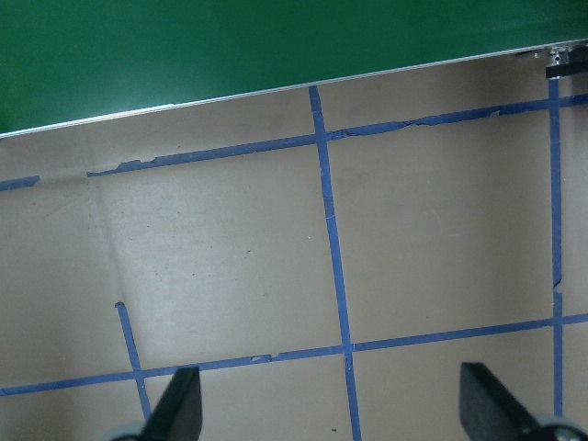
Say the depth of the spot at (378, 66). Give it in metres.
0.353 metres.
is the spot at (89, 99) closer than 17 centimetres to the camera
No.
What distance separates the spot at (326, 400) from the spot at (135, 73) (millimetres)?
402 millimetres.
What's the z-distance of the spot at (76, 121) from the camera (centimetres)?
36.3 centimetres.
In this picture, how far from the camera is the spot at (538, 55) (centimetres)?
40.2 centimetres.
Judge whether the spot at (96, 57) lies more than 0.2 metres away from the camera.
Yes.
